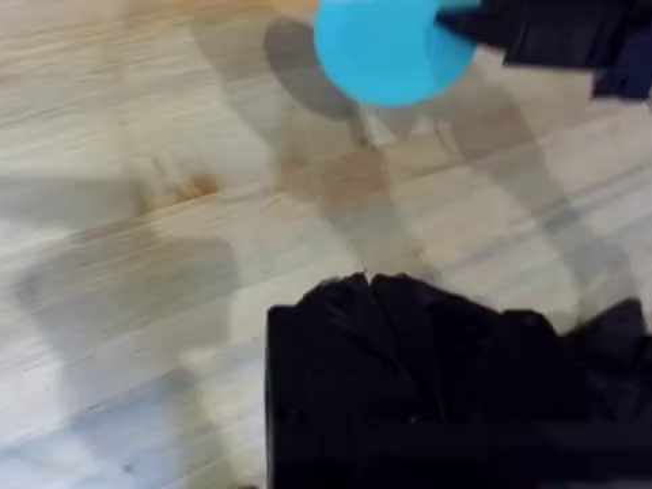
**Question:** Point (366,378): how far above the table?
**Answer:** About 33 cm

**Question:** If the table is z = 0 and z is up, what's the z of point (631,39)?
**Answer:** About 24 cm

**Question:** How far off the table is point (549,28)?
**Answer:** About 22 cm

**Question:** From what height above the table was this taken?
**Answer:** About 42 cm

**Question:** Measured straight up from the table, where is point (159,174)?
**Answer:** About 0 cm

